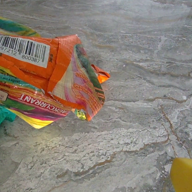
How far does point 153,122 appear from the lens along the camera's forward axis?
0.182 m

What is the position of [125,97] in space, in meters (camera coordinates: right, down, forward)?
(0.032, 0.002, 0.200)

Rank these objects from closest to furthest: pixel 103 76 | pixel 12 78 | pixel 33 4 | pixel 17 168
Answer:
pixel 12 78 < pixel 17 168 < pixel 103 76 < pixel 33 4

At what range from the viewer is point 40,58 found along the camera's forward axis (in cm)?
10.9

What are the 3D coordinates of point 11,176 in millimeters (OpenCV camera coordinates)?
(-70, 66, 140)

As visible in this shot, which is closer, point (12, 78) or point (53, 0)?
point (12, 78)

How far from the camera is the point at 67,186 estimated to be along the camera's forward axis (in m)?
0.138

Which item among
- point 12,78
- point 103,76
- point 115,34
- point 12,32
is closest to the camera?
point 12,78

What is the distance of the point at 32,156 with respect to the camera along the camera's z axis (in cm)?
15.1

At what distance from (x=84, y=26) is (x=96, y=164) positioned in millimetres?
219

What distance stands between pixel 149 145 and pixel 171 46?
0.536ft

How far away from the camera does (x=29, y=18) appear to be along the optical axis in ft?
0.975

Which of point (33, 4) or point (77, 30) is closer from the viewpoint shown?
point (77, 30)

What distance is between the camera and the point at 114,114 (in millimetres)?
185

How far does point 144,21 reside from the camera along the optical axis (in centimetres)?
30.3

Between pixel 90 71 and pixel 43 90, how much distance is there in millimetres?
46

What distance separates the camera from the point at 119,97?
0.199 meters

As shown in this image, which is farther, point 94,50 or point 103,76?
point 94,50

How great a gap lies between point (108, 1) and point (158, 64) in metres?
0.187

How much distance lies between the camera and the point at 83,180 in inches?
5.60

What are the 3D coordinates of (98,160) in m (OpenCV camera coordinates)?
(0.002, 0.056, 0.154)

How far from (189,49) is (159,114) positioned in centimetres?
12.9

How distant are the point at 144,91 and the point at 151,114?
0.103 feet
